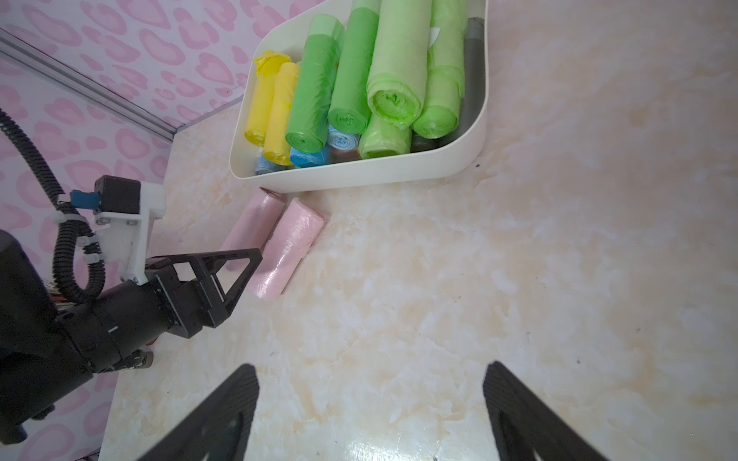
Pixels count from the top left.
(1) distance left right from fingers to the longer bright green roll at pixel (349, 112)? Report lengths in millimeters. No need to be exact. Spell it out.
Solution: eighteen millimetres to the left
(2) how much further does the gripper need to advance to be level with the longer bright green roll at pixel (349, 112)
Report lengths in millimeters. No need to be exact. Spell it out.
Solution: two hundred twenty-one millimetres
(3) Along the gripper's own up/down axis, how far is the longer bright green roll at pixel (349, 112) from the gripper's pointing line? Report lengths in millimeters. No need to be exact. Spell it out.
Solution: seventy-two millimetres up
